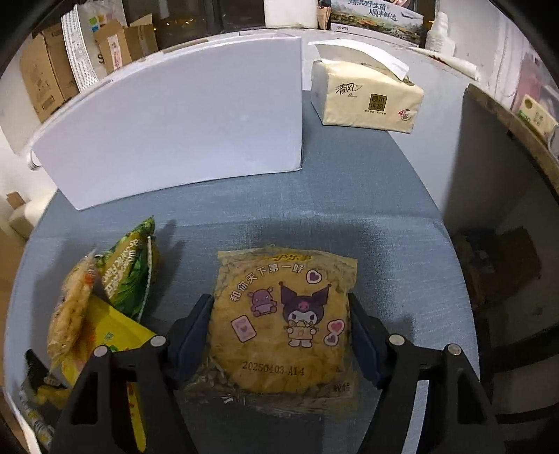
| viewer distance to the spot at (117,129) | 12.1 centimetres |
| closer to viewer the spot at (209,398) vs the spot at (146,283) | the spot at (209,398) |
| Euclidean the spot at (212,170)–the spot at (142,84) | 10.0 centimetres |
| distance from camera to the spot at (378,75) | 17.4 centimetres |
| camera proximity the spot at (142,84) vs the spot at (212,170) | the spot at (142,84) |
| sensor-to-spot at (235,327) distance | 9.5 centimetres |
